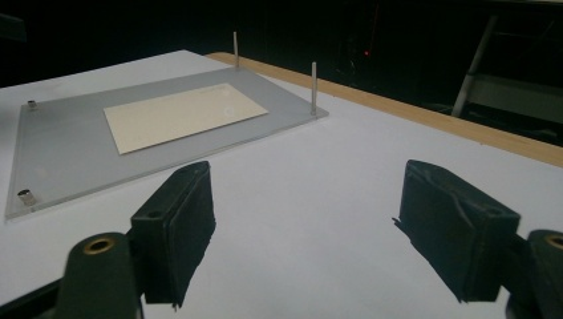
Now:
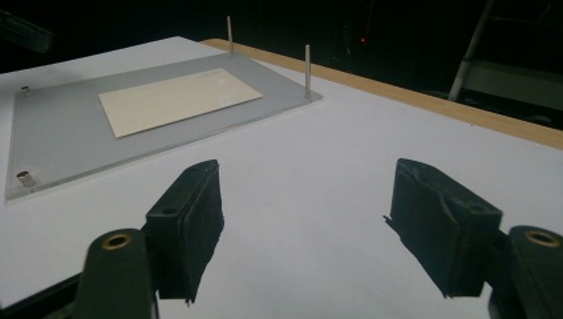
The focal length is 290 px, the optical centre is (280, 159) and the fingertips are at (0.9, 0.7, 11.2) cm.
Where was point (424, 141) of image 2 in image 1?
[432, 160]
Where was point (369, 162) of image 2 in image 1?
[375, 179]
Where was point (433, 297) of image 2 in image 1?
out of view
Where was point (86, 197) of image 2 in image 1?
[88, 217]
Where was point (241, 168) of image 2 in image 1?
[245, 185]
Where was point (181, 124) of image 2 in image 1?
[186, 140]
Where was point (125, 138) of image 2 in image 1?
[129, 155]
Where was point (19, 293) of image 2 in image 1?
out of view
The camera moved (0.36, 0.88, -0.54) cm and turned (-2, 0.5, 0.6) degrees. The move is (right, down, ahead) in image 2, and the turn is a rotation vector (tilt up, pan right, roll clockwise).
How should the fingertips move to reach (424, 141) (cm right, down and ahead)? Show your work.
Same point in image 1: (432, 160)
Lens distortion: small
Without the rotation = (432, 160) rotated by (2, -0.5, -0.6) degrees = (429, 148)
Disparity in y = 148 - 141 = 7 px, too small to triangulate
Depth by eye ~ 30.9 cm
Right of the camera = (x - centre x) * depth / focal length = (424 - 280) * 30.9 / 290 = 15.3 cm
Down from the camera = (y - centre y) * depth / focal length = (141 - 159) * 30.9 / 290 = -1.9 cm
Offset = (right, down, depth) - fingertips = (15.3, -1.9, 30.9) - (0.9, 0.7, 11.2) = (14.4, -2.6, 19.7) cm
Between the fingers? no
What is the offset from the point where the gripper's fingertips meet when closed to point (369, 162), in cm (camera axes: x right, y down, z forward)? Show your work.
Same point in image 1: (375, 179)
Lens distortion: small
Without the rotation = (375, 179) rotated by (2, -0.5, -0.6) degrees = (372, 168)
Disparity in y = 168 - 162 = 6 px, too small to triangulate
Depth by eye ~ 27.7 cm
Right of the camera = (x - centre x) * depth / focal length = (369 - 280) * 27.7 / 290 = 8.5 cm
Down from the camera = (y - centre y) * depth / focal length = (162 - 159) * 27.7 / 290 = 0.3 cm
Offset = (right, down, depth) - fingertips = (8.5, 0.3, 27.7) - (0.9, 0.7, 11.2) = (7.6, -0.4, 16.5) cm
Between the fingers? no
